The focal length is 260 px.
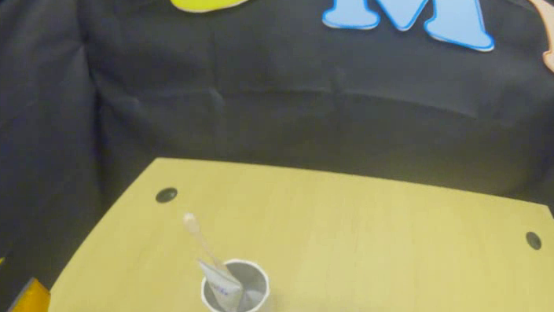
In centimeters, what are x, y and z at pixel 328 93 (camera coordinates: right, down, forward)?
(11.5, -16.4, 55.6)

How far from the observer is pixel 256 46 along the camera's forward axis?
0.549m

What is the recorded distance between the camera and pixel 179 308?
0.311 m

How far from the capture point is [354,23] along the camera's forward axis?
45.2 centimetres

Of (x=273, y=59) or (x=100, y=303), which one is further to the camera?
(x=273, y=59)

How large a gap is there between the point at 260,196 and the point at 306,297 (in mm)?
270

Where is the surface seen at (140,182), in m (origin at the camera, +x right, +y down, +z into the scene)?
(-0.378, 0.067, 0.629)

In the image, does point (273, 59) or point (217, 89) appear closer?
point (273, 59)

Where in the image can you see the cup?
(246, 306)

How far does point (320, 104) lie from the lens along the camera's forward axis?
1.885 feet

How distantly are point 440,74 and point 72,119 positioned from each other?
1.157 metres

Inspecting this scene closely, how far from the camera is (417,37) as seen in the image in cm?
40.9

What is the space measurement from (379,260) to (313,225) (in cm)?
14.7

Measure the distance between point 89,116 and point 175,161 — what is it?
0.501m

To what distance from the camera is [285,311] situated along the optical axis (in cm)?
30.7

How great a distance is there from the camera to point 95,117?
0.836 metres

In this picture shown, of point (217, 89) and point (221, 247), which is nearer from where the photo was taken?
point (221, 247)

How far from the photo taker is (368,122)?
553 mm
